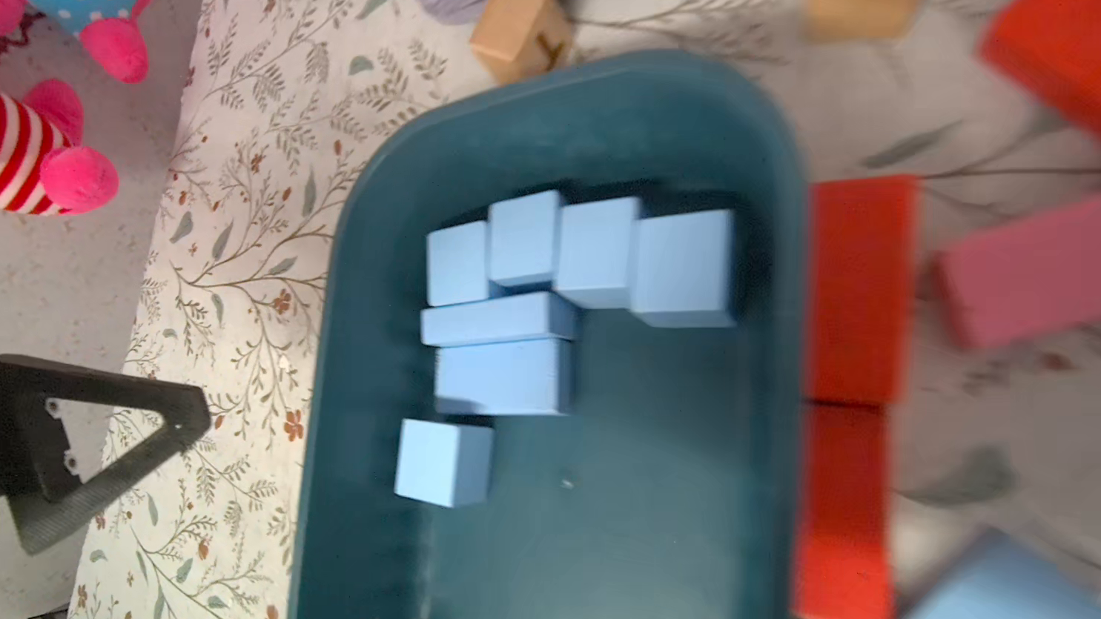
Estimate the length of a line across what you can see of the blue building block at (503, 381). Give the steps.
Real size ~ 2.8 cm
Edge pixels: (502, 343), (504, 415)
Size in pixels = sqrt((504 - 502)**2 + (415 - 343)**2) = 72 px
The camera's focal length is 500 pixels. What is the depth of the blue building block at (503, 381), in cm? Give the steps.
Distance = focal length * real size / size in pixels = 500 * 2.8 / 72 = 19.4 cm
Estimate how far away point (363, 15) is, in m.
0.310
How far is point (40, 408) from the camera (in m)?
0.170
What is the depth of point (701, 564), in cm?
17.9
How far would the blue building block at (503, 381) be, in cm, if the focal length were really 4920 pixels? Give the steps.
Distance = focal length * real size / size in pixels = 4920 * 2.8 / 72 = 191.3 cm
